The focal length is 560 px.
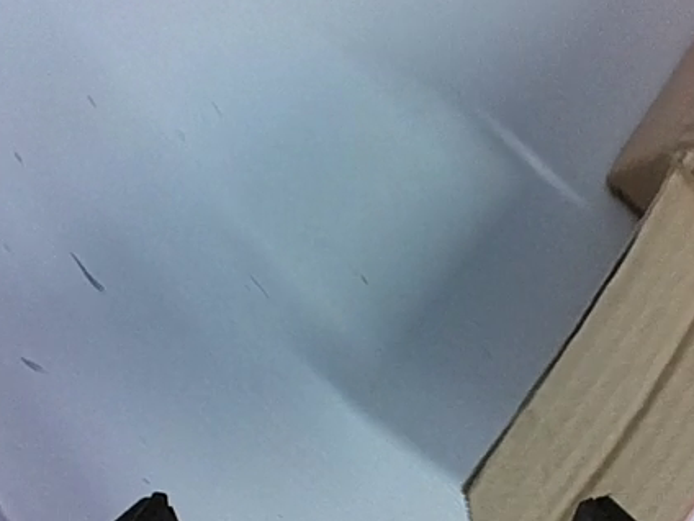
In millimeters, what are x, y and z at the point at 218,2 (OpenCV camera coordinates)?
(-70, -138, 273)

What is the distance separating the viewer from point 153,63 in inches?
10.92

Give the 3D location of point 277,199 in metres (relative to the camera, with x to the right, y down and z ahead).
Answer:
(-0.033, -0.029, 0.263)

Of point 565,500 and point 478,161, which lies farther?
point 478,161

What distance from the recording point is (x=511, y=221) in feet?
0.806

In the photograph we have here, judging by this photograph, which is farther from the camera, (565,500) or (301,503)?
(301,503)

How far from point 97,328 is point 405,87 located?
0.200m

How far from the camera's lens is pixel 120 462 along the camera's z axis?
27.1 centimetres

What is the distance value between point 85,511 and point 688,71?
1.285ft

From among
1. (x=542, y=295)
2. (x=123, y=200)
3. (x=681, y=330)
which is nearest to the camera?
(x=681, y=330)

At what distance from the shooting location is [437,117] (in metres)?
0.253

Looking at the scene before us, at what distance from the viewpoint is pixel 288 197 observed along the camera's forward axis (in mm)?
262

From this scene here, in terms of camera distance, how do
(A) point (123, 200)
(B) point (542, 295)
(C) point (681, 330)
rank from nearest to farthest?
1. (C) point (681, 330)
2. (B) point (542, 295)
3. (A) point (123, 200)

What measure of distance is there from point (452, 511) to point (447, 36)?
0.228 meters

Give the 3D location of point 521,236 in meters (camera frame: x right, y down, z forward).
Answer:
(0.079, -0.011, 0.245)

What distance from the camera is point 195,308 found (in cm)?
26.7

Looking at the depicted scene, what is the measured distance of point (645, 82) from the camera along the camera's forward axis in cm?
23.8

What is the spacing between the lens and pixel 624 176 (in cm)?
22.3

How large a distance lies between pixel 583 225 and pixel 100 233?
242 millimetres

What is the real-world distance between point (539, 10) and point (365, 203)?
0.131m

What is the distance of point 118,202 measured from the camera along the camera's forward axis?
10.89 inches

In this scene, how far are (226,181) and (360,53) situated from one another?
9.0 cm
